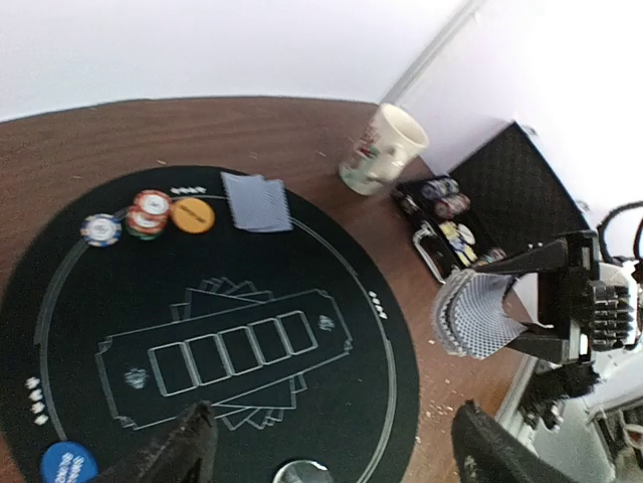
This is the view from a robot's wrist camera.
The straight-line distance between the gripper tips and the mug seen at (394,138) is 443 millimeters.
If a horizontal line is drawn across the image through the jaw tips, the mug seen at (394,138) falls above it.
